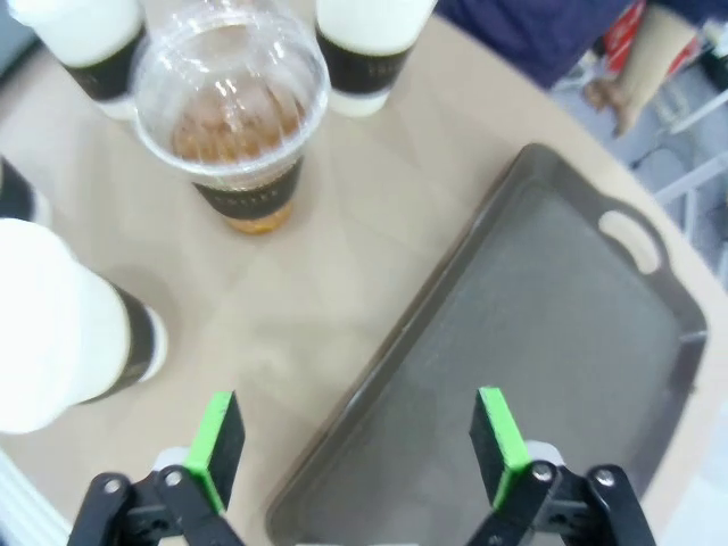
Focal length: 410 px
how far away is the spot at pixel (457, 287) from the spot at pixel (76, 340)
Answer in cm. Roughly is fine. approx. 26 centimetres
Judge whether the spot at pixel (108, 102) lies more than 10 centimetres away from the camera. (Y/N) Y
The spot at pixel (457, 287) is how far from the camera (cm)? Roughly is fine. approx. 32 centimetres
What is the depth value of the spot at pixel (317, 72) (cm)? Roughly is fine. approx. 16 centimetres
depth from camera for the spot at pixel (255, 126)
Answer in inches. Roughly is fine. approx. 6 inches
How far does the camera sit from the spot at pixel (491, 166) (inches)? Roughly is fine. approx. 14 inches
